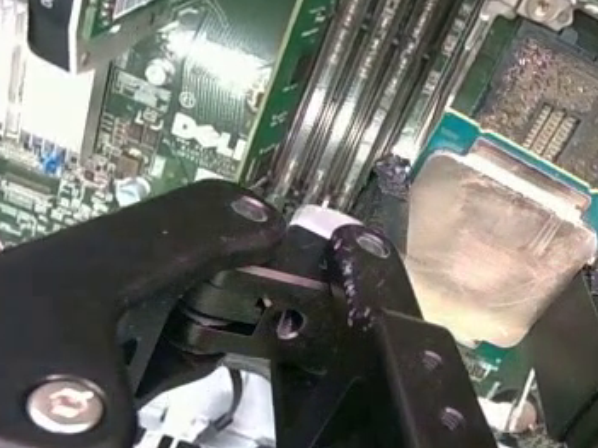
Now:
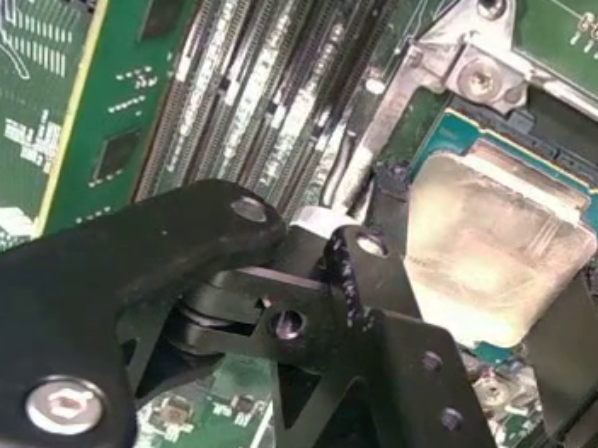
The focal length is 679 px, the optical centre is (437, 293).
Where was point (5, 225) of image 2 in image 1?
[201, 139]
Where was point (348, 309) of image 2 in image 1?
on the gripper
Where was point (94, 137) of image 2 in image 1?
[293, 52]
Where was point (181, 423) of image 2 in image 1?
hidden
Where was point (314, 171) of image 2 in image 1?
[423, 82]
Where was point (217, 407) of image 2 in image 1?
hidden
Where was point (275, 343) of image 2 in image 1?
on the gripper
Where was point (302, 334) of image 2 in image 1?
on the gripper
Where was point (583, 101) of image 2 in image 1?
out of view
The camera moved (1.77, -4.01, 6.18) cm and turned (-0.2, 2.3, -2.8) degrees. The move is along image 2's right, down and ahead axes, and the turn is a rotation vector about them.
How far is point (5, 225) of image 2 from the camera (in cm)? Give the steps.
Match in image 1: (201, 139)
Lens distortion: too large to triangulate
Depth by eye ~ 16.0 cm
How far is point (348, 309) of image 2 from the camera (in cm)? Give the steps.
Match in image 1: it moves with the camera, so can't triangulate
Depth by eye ~ 10.0 cm
